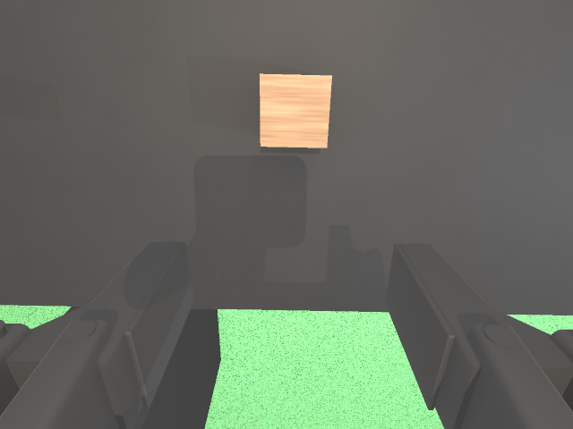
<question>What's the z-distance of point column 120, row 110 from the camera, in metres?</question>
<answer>0.204 m</answer>
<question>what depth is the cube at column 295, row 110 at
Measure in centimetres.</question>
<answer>16.9 cm</answer>
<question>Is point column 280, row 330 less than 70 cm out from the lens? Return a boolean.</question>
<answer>False</answer>
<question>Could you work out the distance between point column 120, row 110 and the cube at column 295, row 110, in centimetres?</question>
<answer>11.6 cm</answer>
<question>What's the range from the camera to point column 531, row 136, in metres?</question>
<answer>0.209 m</answer>
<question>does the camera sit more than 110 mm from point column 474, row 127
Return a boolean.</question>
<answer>True</answer>
